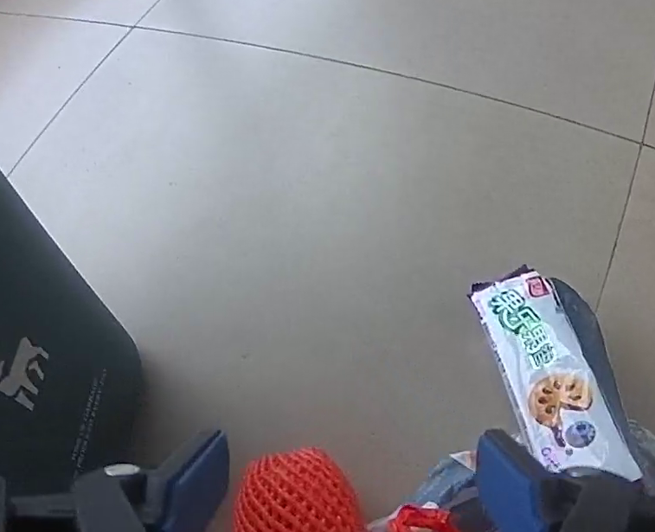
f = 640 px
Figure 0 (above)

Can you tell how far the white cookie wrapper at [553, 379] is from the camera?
35.3 cm
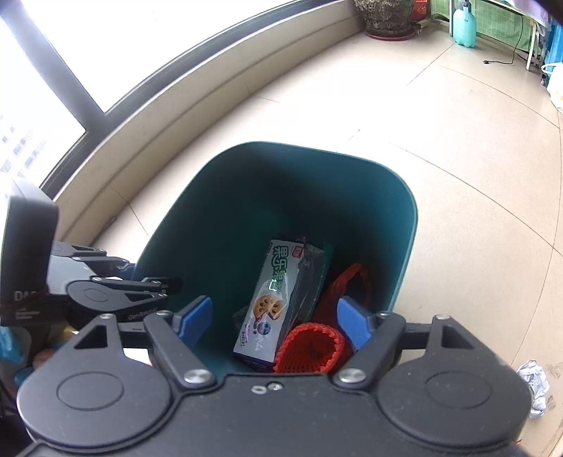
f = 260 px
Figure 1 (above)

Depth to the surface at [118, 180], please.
80.8 cm
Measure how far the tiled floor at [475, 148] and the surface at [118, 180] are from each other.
108.9 cm
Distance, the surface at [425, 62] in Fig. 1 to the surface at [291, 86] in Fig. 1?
53.8 cm
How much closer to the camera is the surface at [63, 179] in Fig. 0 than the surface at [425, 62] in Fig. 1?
10.8 cm
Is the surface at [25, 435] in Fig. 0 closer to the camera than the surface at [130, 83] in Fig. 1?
Yes
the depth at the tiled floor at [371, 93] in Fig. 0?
59.1 cm
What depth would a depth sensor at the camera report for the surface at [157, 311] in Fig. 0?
50.3 cm
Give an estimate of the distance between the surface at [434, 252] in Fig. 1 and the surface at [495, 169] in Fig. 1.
28.7 cm
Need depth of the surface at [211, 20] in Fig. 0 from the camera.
70.0 cm
